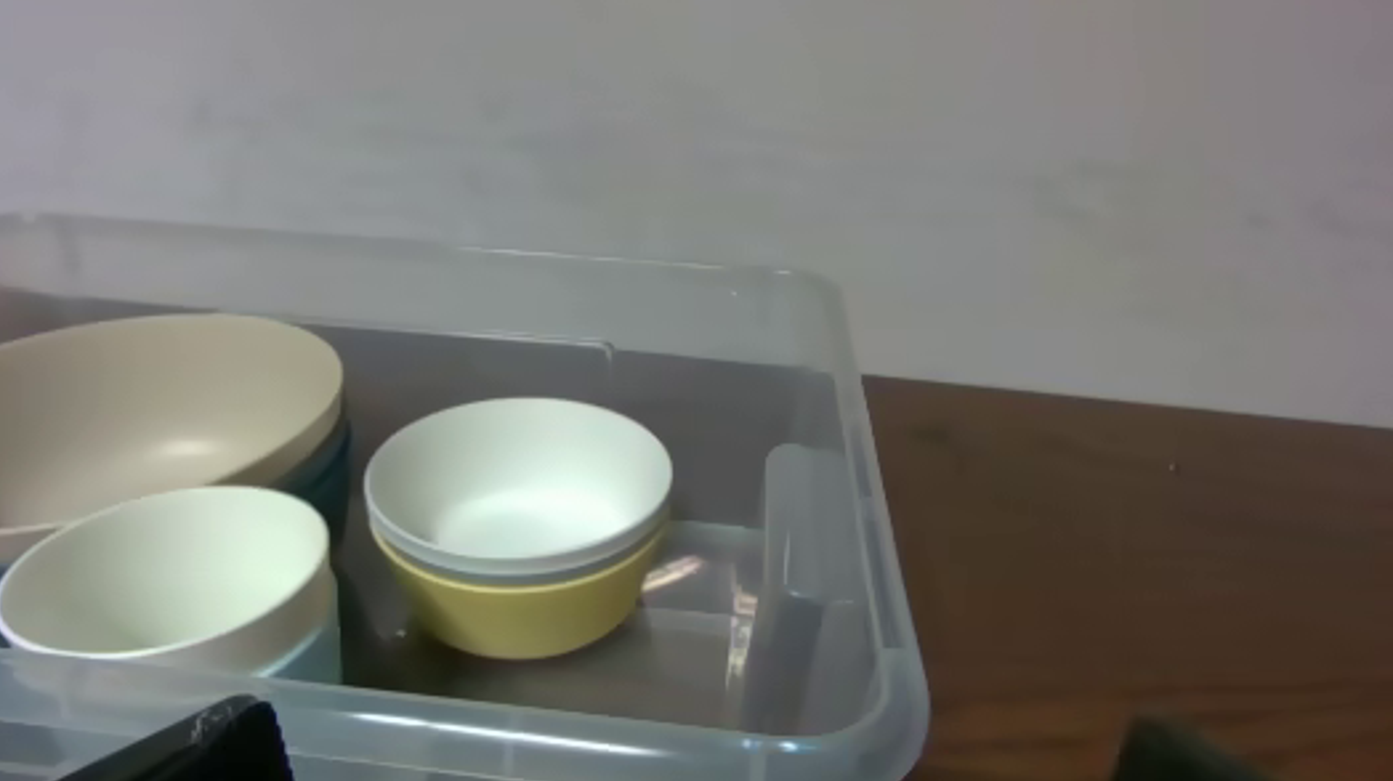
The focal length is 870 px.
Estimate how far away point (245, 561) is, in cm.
23.8
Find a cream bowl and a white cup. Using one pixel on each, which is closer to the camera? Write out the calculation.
Cream bowl: pixel (519, 484), depth ≈ 37.9 cm
White cup: pixel (182, 583), depth ≈ 23.4 cm
Comparison: 23.4 < 37.9
Closer: white cup
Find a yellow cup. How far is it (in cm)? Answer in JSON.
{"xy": [525, 622], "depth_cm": 31.6}
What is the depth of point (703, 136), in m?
0.530
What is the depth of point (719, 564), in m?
0.406
